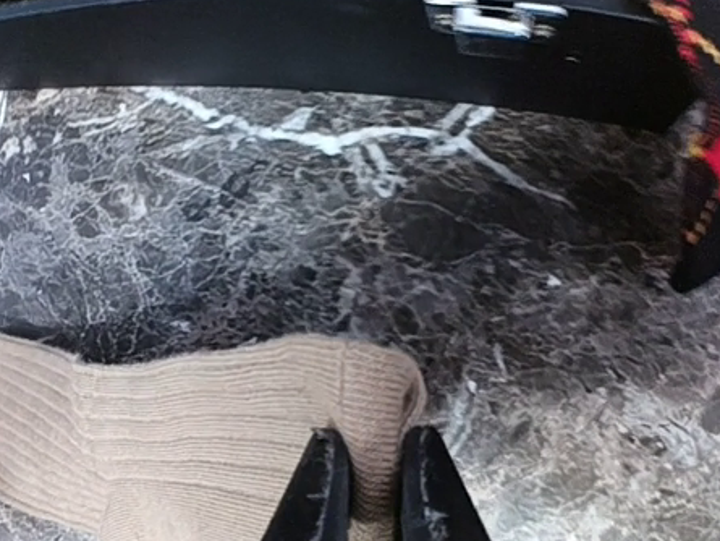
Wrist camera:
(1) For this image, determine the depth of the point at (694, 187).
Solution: 0.119 metres.
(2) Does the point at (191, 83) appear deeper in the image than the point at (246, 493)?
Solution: Yes.
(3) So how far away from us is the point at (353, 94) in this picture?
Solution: 0.197 metres.
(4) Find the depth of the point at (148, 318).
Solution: 0.211 metres.
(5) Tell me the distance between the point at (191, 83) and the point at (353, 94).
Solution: 0.067 metres.
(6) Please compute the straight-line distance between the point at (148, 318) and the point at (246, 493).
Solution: 0.080 metres.
